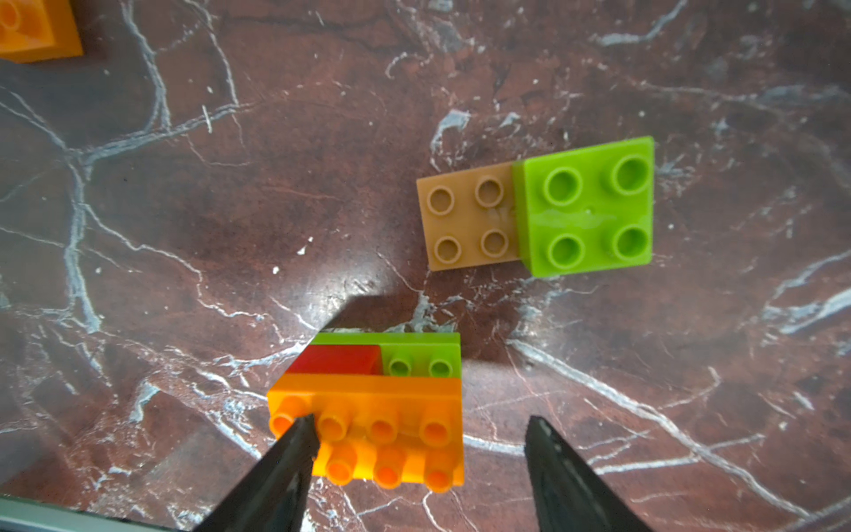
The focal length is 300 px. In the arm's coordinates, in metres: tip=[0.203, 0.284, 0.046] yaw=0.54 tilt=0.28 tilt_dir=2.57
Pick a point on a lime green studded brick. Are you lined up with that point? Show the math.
Lime green studded brick: pixel (419, 363)
Going straight down, the gripper lands at: (420, 431)
Error right in the image ≈ -0.004 m
Error up in the image ≈ 0.008 m
Image right, in the arm's axes = (cos(yaw), sin(yaw)) = (cos(0.54), sin(0.54)) = (0.858, 0.514)
Image up, in the arm's axes = (-sin(yaw), cos(yaw)) = (-0.514, 0.858)
Move = error right × image right + error up × image up = -0.004 × (0.858, 0.514) + 0.008 × (-0.514, 0.858) = (-0.008, 0.005) m
Goal = tip + move = (0.203, 0.284) + (-0.008, 0.005) = (0.195, 0.289) m
Distance to move = √((-0.008)² + 0.005²) = 0.009 m
Lined up (within 0.02 m)? 0.009 < 0.02, so yes
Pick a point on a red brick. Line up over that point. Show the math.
Red brick: pixel (341, 359)
Going straight down, the gripper lands at: (420, 431)
Error right in the image ≈ -0.032 m
Error up in the image ≈ 0.012 m
Image right, in the arm's axes = (cos(yaw), sin(yaw)) = (cos(0.54), sin(0.54)) = (0.858, 0.514)
Image up, in the arm's axes = (-sin(yaw), cos(yaw)) = (-0.514, 0.858)
Move = error right × image right + error up × image up = -0.032 × (0.858, 0.514) + 0.012 × (-0.514, 0.858) = (-0.034, -0.006) m
Goal = tip + move = (0.203, 0.284) + (-0.034, -0.006) = (0.169, 0.278) m
Distance to move = √((-0.034)² + (-0.006)²) = 0.035 m
Lined up before moving (within 0.02 m)? 0.035 ≥ 0.02, so no
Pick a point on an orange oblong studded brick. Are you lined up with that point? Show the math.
Orange oblong studded brick: pixel (369, 415)
Going straight down, the gripper lands at: (420, 431)
Error right in the image ≈ -0.017 m
Error up in the image ≈ 0.005 m
Image right, in the arm's axes = (cos(yaw), sin(yaw)) = (cos(0.54), sin(0.54)) = (0.858, 0.514)
Image up, in the arm's axes = (-sin(yaw), cos(yaw)) = (-0.514, 0.858)
Move = error right × image right + error up × image up = -0.017 × (0.858, 0.514) + 0.005 × (-0.514, 0.858) = (-0.017, -0.004) m
Goal = tip + move = (0.203, 0.284) + (-0.017, -0.004) = (0.186, 0.280) m
Distance to move = √((-0.017)² + (-0.004)²) = 0.017 m
Lined up (within 0.02 m)? 0.017 < 0.02, so yes
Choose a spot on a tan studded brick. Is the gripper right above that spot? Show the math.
Tan studded brick: pixel (465, 216)
Going straight down, the gripper lands at: (420, 431)
Error right in the image ≈ 0.012 m
Error up in the image ≈ 0.063 m
Image right, in the arm's axes = (cos(yaw), sin(yaw)) = (cos(0.54), sin(0.54)) = (0.858, 0.514)
Image up, in the arm's axes = (-sin(yaw), cos(yaw)) = (-0.514, 0.858)
Move = error right × image right + error up × image up = 0.012 × (0.858, 0.514) + 0.063 × (-0.514, 0.858) = (-0.022, 0.060) m
Goal = tip + move = (0.203, 0.284) + (-0.022, 0.060) = (0.181, 0.344) m
Distance to move = √((-0.022)² + 0.060²) = 0.064 m
Lined up (within 0.02 m)? 0.064 ≥ 0.02, so no
